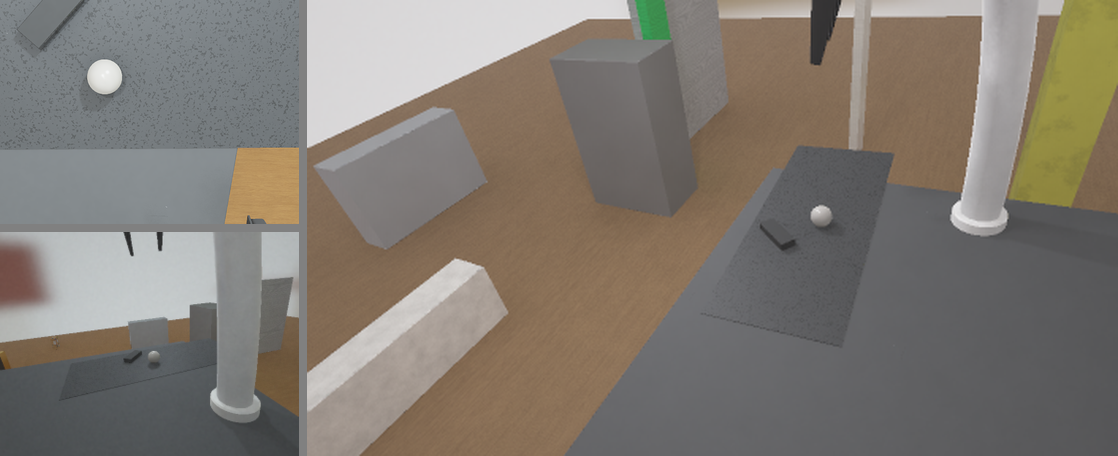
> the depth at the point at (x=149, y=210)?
Around 0.490 meters
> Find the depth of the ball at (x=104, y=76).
Around 0.391 meters
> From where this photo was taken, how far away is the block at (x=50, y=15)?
Around 0.389 meters
